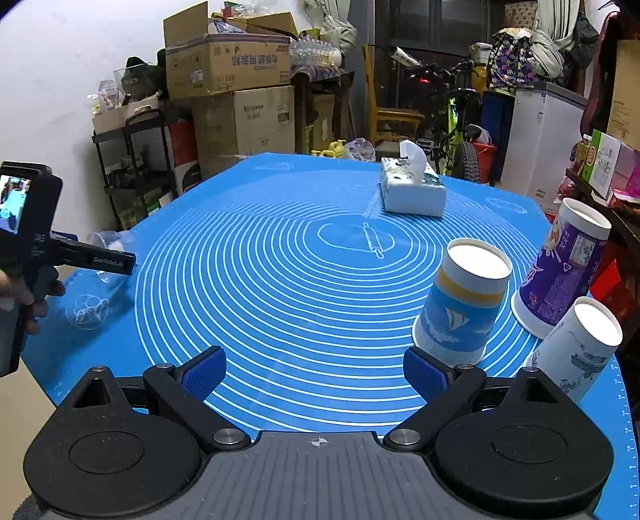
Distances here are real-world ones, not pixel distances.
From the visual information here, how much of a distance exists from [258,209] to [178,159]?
91.5 centimetres

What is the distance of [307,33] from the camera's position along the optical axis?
58.97 inches

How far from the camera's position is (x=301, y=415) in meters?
0.19

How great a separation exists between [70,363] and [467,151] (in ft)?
3.24

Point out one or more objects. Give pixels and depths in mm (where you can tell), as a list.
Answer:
- sailboat (457,319): 198 mm
- white cup (576,345)
- purple cup (560,271): 203 mm
- tissue box (411,187): 404 mm

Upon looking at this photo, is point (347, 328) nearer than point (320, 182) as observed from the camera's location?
Yes

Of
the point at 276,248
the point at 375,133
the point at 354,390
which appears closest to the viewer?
the point at 354,390

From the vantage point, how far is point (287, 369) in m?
0.22

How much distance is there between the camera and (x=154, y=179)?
104.0 centimetres

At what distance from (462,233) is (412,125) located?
2041mm

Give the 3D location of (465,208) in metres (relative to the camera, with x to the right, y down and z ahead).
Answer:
(0.251, -0.125, 0.462)

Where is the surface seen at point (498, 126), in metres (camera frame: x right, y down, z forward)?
(1.304, -1.130, 1.692)

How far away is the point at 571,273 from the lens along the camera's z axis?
0.639 ft

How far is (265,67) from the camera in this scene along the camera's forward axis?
0.96 m

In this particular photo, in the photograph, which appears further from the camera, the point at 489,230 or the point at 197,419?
the point at 489,230

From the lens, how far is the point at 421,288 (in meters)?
0.30

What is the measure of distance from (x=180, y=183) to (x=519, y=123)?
1879 millimetres

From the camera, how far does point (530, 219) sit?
45.1 cm
